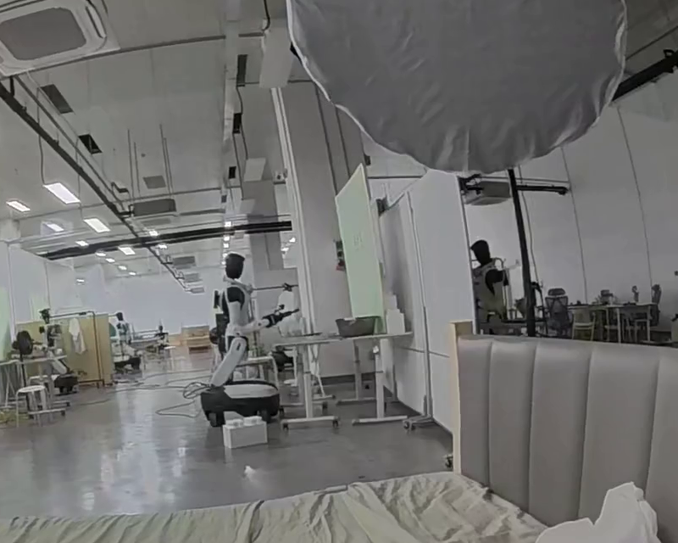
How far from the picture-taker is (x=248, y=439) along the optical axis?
340.0 centimetres

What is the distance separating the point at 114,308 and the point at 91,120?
3.342 metres

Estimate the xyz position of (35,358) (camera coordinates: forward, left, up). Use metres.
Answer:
(5.431, 4.005, -1.075)

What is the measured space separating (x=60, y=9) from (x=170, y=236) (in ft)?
15.844

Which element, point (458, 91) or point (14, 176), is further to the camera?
point (14, 176)

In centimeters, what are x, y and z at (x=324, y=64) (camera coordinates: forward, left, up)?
(122.8, 0.5, 54.0)

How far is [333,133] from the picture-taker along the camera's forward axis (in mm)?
6494

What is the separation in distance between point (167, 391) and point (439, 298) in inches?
166.88

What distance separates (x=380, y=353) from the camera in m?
4.726

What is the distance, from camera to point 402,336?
4.163 meters

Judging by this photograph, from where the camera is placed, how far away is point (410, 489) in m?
1.107

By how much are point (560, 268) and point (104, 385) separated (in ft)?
28.022

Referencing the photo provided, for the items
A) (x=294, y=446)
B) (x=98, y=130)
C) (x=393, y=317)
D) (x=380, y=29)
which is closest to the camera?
(x=380, y=29)

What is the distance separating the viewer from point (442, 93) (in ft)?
4.005

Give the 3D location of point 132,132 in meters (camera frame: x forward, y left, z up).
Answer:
(7.891, 3.443, 2.592)

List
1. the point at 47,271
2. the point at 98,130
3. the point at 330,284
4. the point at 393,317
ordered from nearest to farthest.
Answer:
1. the point at 393,317
2. the point at 330,284
3. the point at 47,271
4. the point at 98,130

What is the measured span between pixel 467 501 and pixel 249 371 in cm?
387.2

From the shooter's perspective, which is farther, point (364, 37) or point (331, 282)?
point (331, 282)

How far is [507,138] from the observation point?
4.121 ft

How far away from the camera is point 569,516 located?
774mm

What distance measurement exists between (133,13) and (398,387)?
5444 millimetres

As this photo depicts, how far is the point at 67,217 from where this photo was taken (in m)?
7.166
